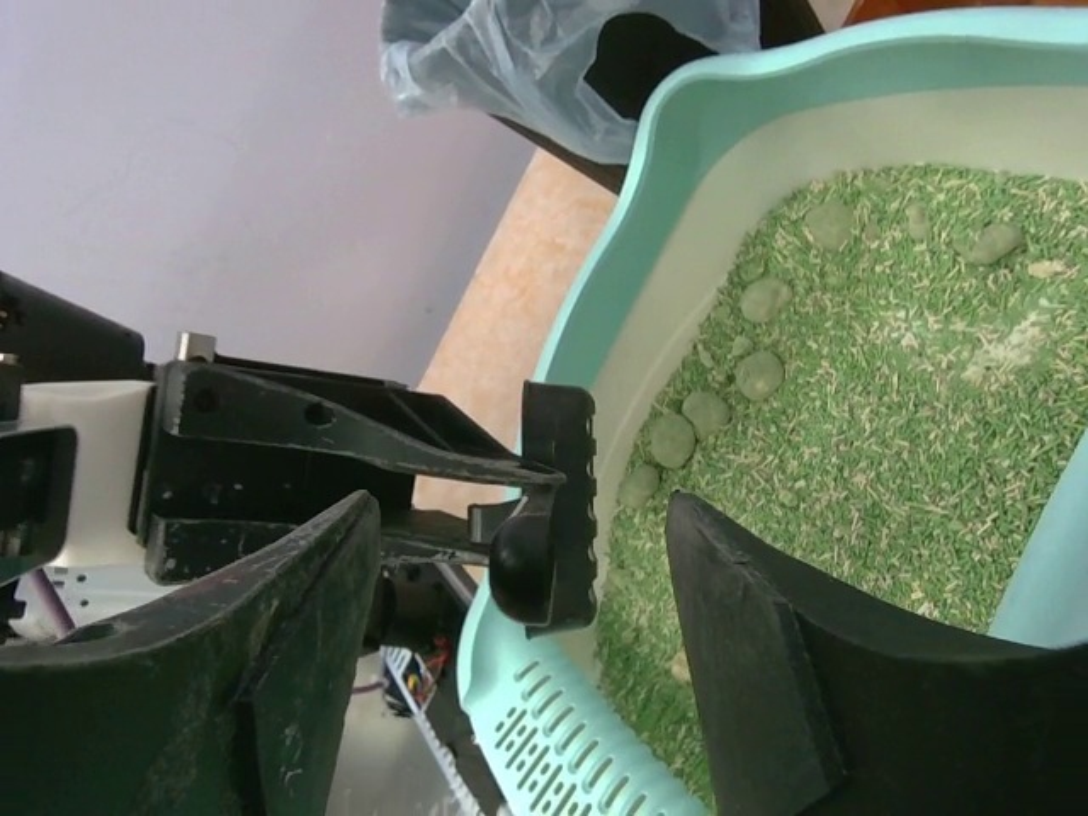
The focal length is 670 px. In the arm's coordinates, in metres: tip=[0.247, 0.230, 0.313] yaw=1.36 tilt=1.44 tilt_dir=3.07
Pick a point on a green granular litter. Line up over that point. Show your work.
Green granular litter: pixel (901, 463)
Spot straight below the gripper: (526, 504)
Error right in the image ≈ 0.009 m
Error up in the image ≈ 0.098 m
Image right, in the arm's axes = (cos(yaw), sin(yaw)) = (cos(1.36), sin(1.36)) = (0.209, 0.978)
Image up, in the arm's axes = (-sin(yaw), cos(yaw)) = (-0.978, 0.209)
Move = error right * image right + error up * image up = 0.009 * (0.209, 0.978) + 0.098 * (-0.978, 0.209) = (-0.094, 0.029) m
New position = tip + move = (0.247, 0.230) + (-0.094, 0.029) = (0.153, 0.259) m
Length of the move = sqrt((-0.094)^2 + 0.029^2) = 0.098 m
Lined up already (within 0.02 m)? 0.098 >= 0.02, so no
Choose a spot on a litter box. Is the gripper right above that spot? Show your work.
Litter box: pixel (980, 89)
Spot straight below the gripper: (526, 504)
Error right in the image ≈ 0.110 m
Error up in the image ≈ 0.239 m
Image right, in the arm's axes = (cos(yaw), sin(yaw)) = (cos(1.36), sin(1.36)) = (0.209, 0.978)
Image up, in the arm's axes = (-sin(yaw), cos(yaw)) = (-0.978, 0.209)
Move = error right * image right + error up * image up = 0.110 * (0.209, 0.978) + 0.239 * (-0.978, 0.209) = (-0.211, 0.158) m
New position = tip + move = (0.247, 0.230) + (-0.211, 0.158) = (0.036, 0.388) m
Length of the move = sqrt((-0.211)^2 + 0.158^2) = 0.264 m
Lined up (within 0.02 m)? 0.264 >= 0.02, so no
